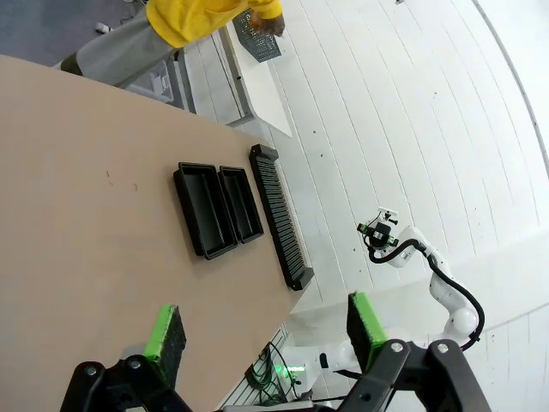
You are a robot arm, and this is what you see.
Query: Along the viewing direction, how far away is the surface at column 436, row 19?
Result: 173 centimeters.
Query: Judging from the image, how far is the surface at column 431, row 44 from the surface at column 436, row 19?
Result: 23 centimeters.
Query: In this picture, how far from the camera is the surface at column 412, row 276?
Result: 191 centimeters.
Query: Say which is nearer to the lens: the surface at column 108, row 328 or the surface at column 413, row 130.
Result: The surface at column 108, row 328.
Query: Need depth of the surface at column 392, row 78 from the camera.
Result: 190 centimeters.
Query: Checking: how far is the surface at column 431, row 44 from my camera right now?
Result: 177 centimeters.
Query: At what distance from the camera does the surface at column 310, row 16 appear?
Result: 207 centimeters.
Query: How far is the surface at column 413, row 130 to the surface at column 392, row 78?
Result: 39 centimeters.
